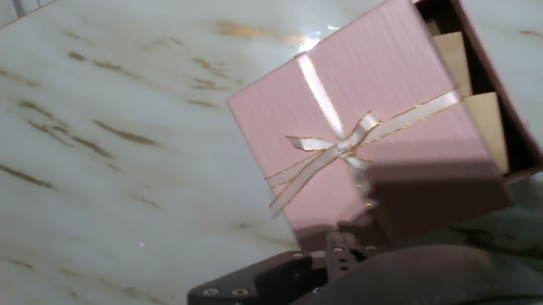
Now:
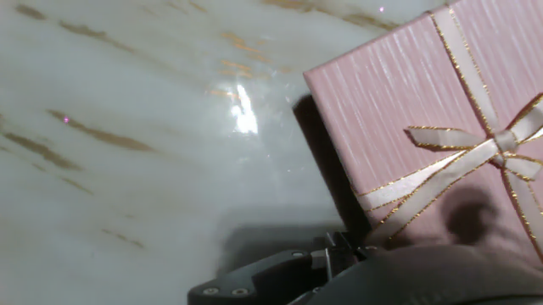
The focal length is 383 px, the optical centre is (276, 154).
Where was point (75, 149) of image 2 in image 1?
[111, 145]
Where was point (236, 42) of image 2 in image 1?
[204, 65]
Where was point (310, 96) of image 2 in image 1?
hidden
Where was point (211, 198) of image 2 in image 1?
[196, 175]
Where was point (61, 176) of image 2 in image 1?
[105, 162]
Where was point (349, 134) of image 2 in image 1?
[254, 140]
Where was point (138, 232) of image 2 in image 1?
[153, 197]
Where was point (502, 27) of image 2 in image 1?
[343, 66]
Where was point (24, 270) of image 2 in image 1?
[91, 219]
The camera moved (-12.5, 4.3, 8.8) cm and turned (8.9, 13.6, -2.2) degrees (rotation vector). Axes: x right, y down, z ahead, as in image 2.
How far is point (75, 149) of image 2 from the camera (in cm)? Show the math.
Same point in image 1: (111, 145)
Lens distortion: small
With the camera's turn undone = (111, 145) rotated by (-8.9, -13.6, 2.2) degrees = (-14, 199)
Disparity in x = -14 - 75 = -89 px
Pixels from centre = -14 - 276 = -290 px
Depth = (focal length × move right - pixels from centre × move ahead) / disparity = (383 × (-12.5) - (-290) × 8.8) / (-89) = (-4787.5 - (-2552)) / (-89) = -2235.5 / (-89) = 25.1 cm
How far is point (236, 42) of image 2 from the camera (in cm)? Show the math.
Same point in image 1: (204, 65)
Lens distortion: small
With the camera's turn undone = (204, 65) rotated by (-8.9, -13.6, 2.2) degrees = (109, 117)
Disparity in x = 109 - 236 = -127 px
Pixels from centre = 109 - 276 = -167 px
Depth = (focal length × move right - pixels from centre × move ahead) / disparity = (383 × (-12.5) - (-167) × 8.8) / (-127) = (-4787.5 - (-1469.6)) / (-127) = -3317.9 / (-127) = 26.1 cm
